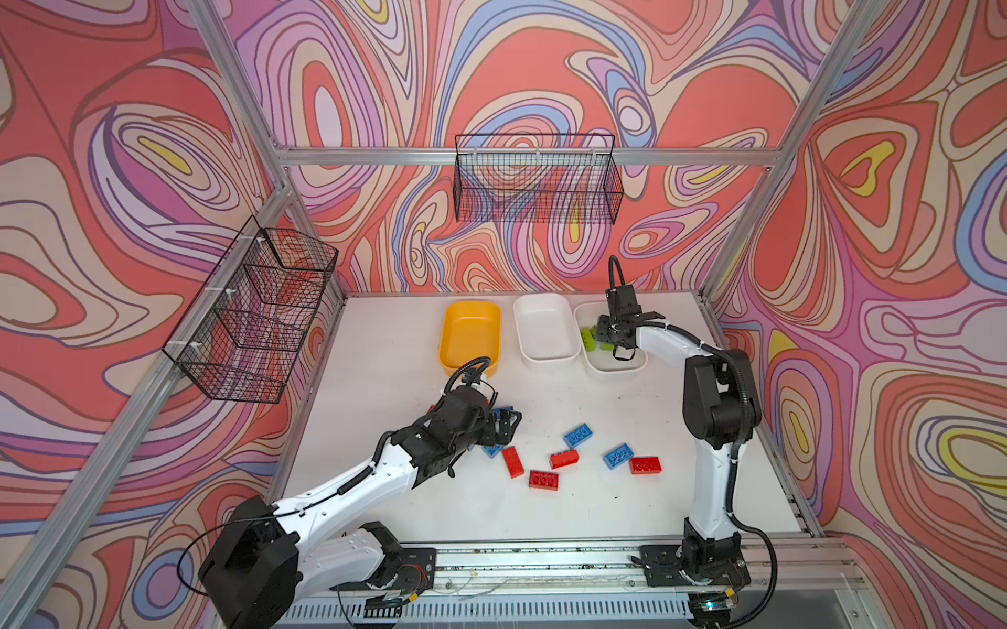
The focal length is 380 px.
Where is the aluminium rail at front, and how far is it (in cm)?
(516, 584), 73.6 cm
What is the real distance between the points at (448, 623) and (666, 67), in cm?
118.7
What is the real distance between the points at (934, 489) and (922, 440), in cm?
7.5
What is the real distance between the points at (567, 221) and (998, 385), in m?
0.857
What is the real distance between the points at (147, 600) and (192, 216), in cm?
63.2
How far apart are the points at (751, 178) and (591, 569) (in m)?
1.012
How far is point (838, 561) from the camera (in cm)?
77.3
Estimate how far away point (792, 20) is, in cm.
75.8
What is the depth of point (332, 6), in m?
0.735
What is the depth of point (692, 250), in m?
1.175
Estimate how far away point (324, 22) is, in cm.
75.4
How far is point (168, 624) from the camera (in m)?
0.625
